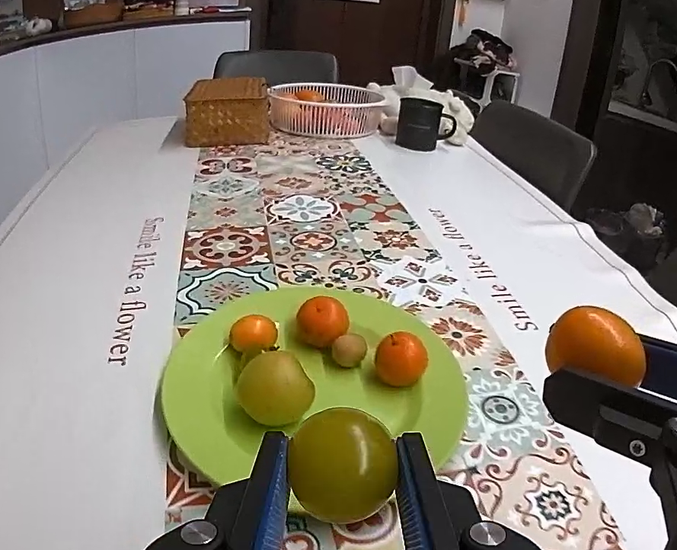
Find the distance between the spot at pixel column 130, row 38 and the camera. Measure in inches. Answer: 61.1 inches
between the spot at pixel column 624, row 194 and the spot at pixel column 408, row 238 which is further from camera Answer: the spot at pixel column 624, row 194
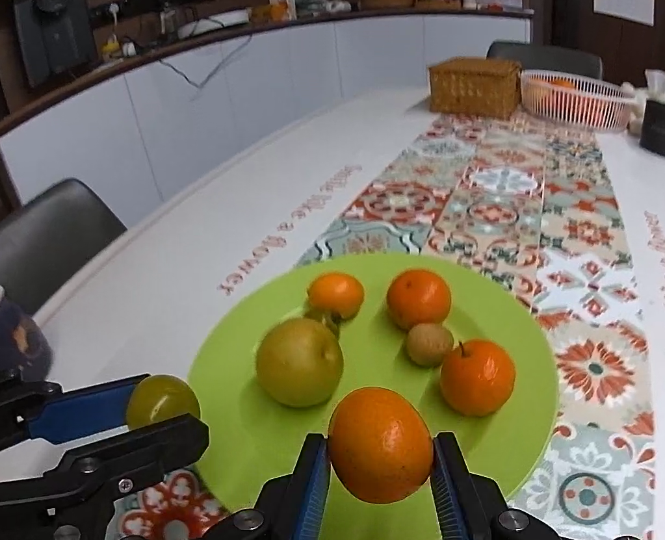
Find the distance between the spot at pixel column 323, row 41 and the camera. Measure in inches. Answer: 63.7 inches
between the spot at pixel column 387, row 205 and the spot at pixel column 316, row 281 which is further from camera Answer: the spot at pixel column 387, row 205
